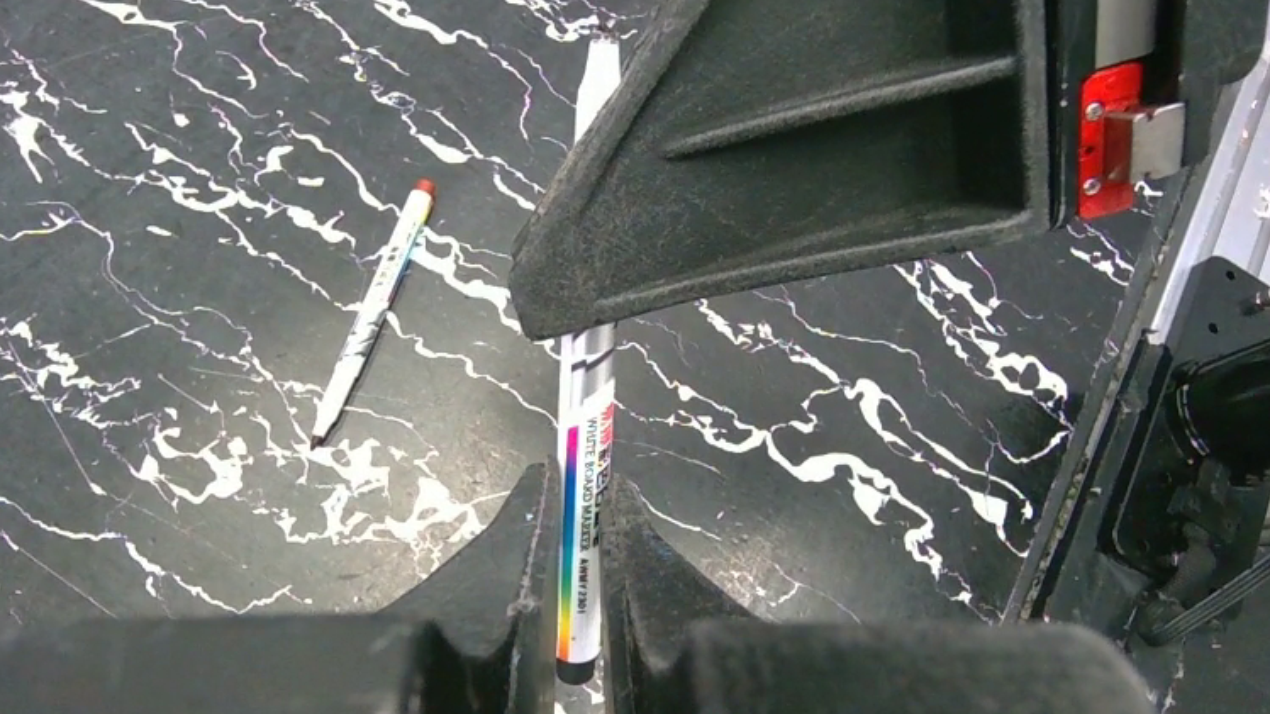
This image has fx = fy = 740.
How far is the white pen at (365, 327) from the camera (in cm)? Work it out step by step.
True size ~ 13.3 cm
Opposite edges: (315, 446), (428, 179)
Apparent size = sqrt((428 - 315)**2 + (446 - 179)**2) = 290 px
Distance = focal length * true size / apparent size = 740 * 13.3 / 290 = 33.9 cm
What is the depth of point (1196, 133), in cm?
9.6
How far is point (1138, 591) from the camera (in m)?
0.342
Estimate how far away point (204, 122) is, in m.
0.341
